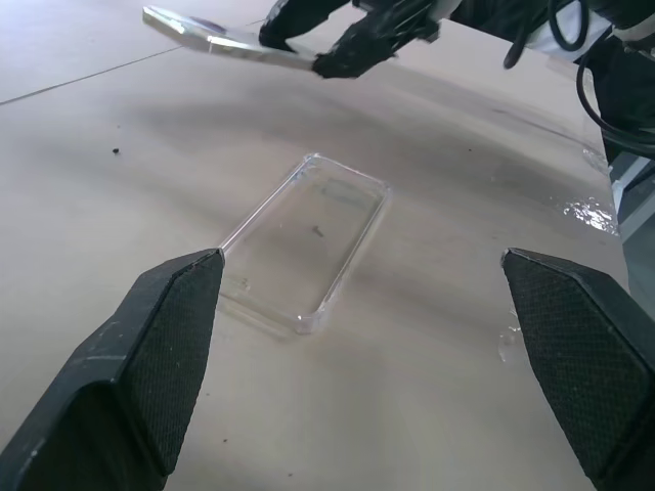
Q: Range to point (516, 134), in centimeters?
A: 37.0 centimeters.
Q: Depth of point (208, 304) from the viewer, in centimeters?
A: 9.1 centimeters.
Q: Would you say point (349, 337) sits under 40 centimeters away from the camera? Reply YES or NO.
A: YES.
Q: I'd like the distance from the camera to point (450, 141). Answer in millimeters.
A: 333 millimeters.
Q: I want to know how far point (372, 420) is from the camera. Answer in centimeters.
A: 15.2 centimeters.
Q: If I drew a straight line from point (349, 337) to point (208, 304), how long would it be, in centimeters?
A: 9.7 centimeters.
